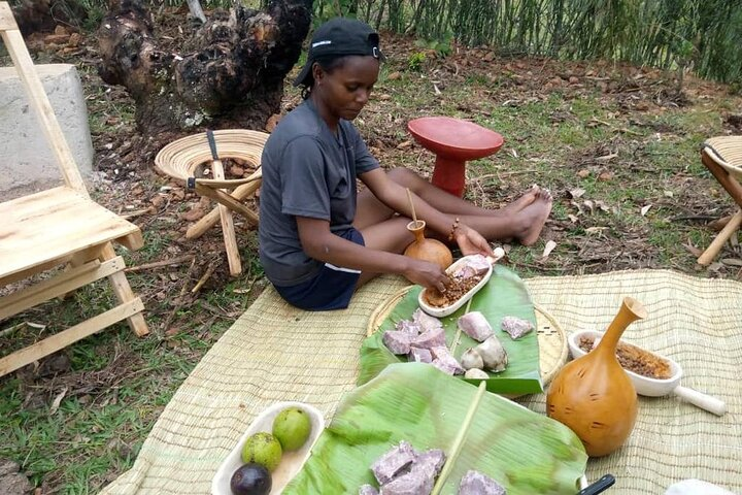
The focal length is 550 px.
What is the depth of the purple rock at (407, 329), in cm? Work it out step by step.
Edges: (398, 322), (420, 333)
Real size ≈ 11.4 cm
Size in the image = sqrt((420 - 398)^2 + (333 - 322)^2) = 25 px
Distance = focal length * real size / size in the image = 550 * 11.4 / 25 = 250.8 cm
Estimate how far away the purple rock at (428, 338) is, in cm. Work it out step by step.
Edges: (411, 344), (445, 338)
Real size ≈ 15.0 cm
Size in the image = sqrt((445 - 411)^2 + (344 - 338)^2) = 35 px
Distance = focal length * real size / size in the image = 550 * 15.0 / 35 = 235.7 cm
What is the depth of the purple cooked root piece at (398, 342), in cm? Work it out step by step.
Edges: (382, 341), (411, 341)
Real size ≈ 12.4 cm
Size in the image = 411 - 382 = 29 px
Distance = focal length * real size / size in the image = 550 * 12.4 / 29 = 235.2 cm
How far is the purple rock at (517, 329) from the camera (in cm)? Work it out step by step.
Edges: (500, 327), (534, 327)
Real size ≈ 15.0 cm
Size in the image = 534 - 500 = 34 px
Distance = focal length * real size / size in the image = 550 * 15.0 / 34 = 242.6 cm
